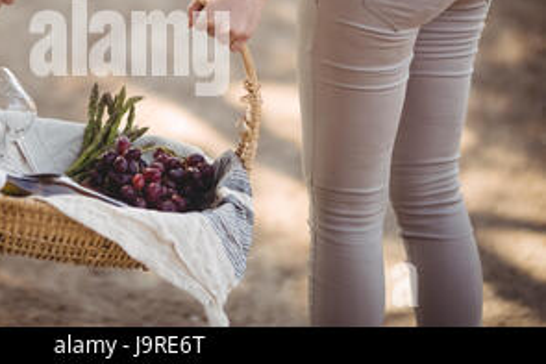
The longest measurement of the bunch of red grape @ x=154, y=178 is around 18 cm.
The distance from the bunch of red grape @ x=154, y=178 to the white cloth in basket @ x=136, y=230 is 13 cm.
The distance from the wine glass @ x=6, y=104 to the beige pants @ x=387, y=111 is 58 cm.
